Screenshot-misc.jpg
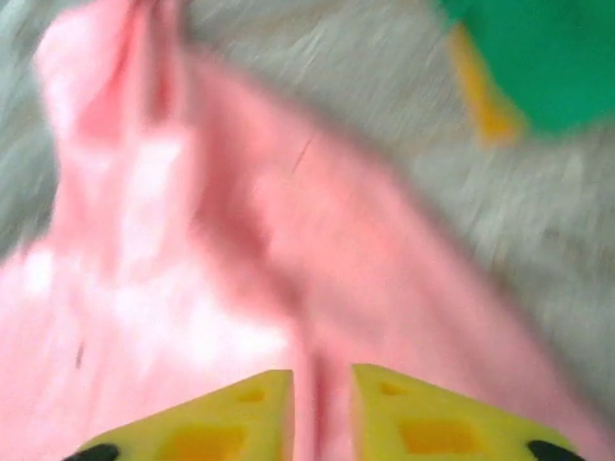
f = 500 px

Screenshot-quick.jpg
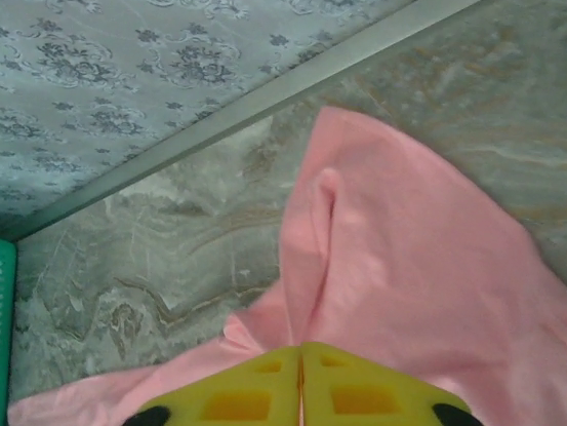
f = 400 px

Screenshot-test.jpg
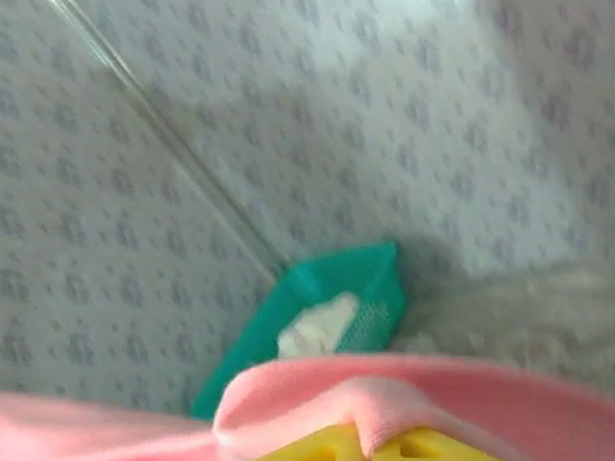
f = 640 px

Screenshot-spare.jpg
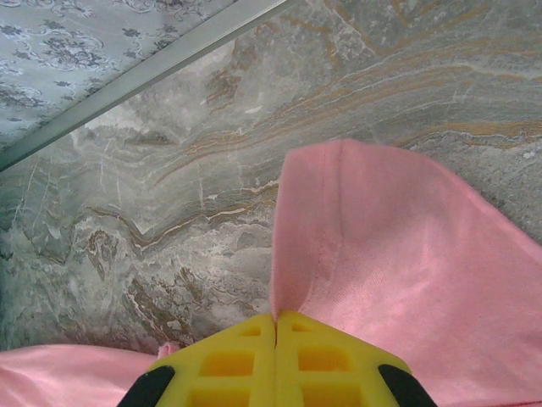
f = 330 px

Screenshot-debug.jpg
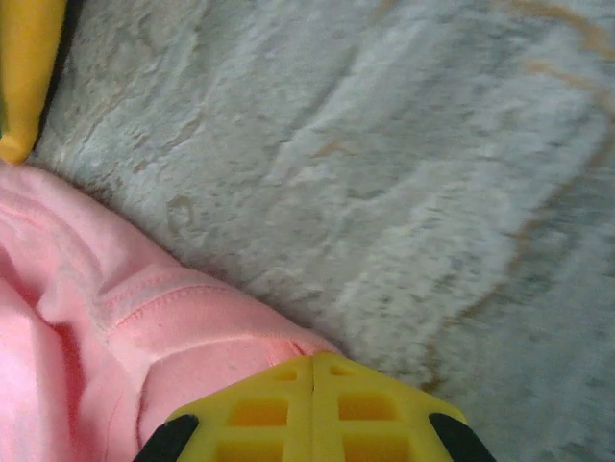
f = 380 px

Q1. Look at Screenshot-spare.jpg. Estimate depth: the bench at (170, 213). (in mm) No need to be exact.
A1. 274 mm

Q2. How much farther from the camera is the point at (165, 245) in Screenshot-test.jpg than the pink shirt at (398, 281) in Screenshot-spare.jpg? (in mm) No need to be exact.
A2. 901 mm

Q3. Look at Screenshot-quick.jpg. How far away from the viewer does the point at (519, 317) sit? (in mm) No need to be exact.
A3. 178 mm

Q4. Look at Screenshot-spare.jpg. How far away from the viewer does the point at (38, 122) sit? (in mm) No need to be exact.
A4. 410 mm

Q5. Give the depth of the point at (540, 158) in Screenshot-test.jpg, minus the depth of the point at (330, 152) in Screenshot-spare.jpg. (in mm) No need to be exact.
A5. 634 mm

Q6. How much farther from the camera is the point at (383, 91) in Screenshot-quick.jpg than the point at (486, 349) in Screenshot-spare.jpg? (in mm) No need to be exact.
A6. 89 mm

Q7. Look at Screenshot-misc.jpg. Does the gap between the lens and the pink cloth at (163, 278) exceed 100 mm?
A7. yes

